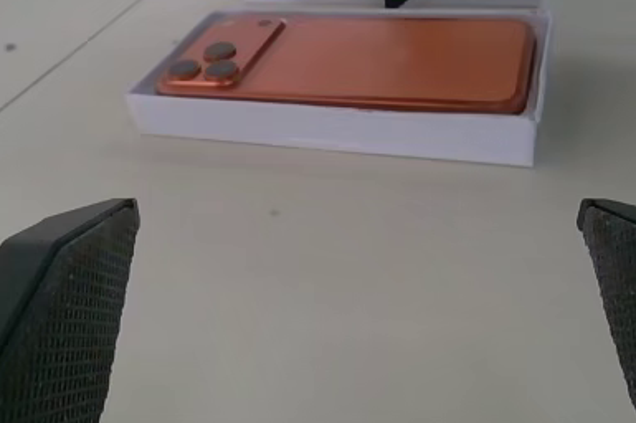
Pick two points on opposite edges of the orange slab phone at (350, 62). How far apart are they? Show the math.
Actual size ~ 15.8 cm
Endpoints: (176, 59), (533, 67)
Apparent size = sqrt((533 - 176)**2 + (67 - 59)**2) = 357 px
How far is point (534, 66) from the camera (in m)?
0.263
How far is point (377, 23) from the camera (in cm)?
31.0
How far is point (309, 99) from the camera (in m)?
0.265
